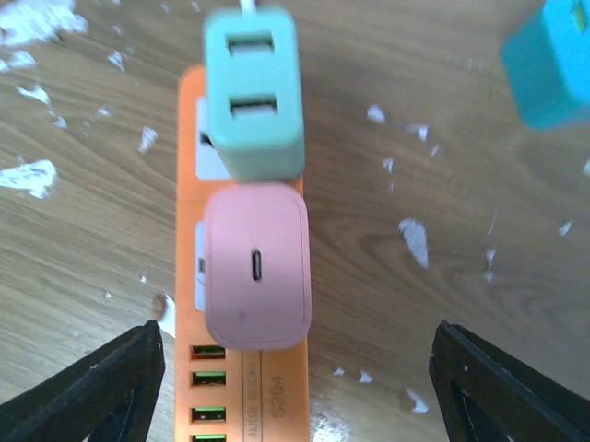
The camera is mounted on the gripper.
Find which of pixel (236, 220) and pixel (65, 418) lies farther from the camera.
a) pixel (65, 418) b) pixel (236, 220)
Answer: b)
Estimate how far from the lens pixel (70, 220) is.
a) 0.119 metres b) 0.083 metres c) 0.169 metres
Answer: c)
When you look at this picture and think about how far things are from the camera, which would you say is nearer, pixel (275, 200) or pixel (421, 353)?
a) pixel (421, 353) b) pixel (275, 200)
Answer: b)
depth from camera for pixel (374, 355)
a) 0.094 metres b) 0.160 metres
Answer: b)
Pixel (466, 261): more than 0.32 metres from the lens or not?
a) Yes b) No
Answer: b)
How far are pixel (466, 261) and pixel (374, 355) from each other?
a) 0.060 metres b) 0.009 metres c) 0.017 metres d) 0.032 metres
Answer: a)
